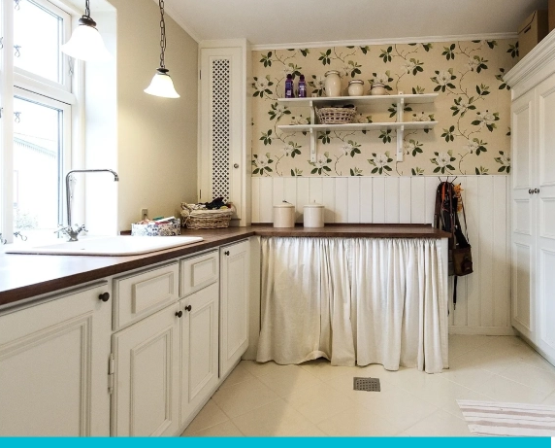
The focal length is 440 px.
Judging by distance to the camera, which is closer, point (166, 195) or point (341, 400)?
point (341, 400)

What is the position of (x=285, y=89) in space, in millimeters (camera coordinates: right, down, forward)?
(62, -1011, 3309)

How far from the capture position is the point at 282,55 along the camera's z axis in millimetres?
3470

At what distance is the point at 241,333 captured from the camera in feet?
8.52

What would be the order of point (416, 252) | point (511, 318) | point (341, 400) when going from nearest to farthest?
point (341, 400), point (416, 252), point (511, 318)

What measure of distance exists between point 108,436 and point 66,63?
6.10ft

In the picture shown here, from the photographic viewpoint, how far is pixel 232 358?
7.90ft

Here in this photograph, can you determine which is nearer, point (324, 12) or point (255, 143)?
point (324, 12)

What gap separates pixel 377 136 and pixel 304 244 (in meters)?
1.18

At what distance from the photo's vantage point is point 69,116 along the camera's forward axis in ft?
7.53

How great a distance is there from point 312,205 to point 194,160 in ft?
3.20

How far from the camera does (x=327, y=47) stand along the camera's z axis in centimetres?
342

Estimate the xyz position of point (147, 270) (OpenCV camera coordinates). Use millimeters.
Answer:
(-432, 155, 1466)

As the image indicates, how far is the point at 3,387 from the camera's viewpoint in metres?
0.88

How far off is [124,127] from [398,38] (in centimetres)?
216

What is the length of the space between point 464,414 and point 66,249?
1895 mm

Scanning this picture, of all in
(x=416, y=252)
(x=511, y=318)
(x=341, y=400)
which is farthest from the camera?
(x=511, y=318)

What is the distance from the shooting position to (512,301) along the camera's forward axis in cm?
322

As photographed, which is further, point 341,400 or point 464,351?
point 464,351

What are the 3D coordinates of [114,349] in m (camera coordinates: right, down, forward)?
(-0.47, 0.36, 1.27)

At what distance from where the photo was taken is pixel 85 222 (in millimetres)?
2369

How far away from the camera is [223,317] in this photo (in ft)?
7.42

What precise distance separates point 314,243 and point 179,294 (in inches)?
46.3
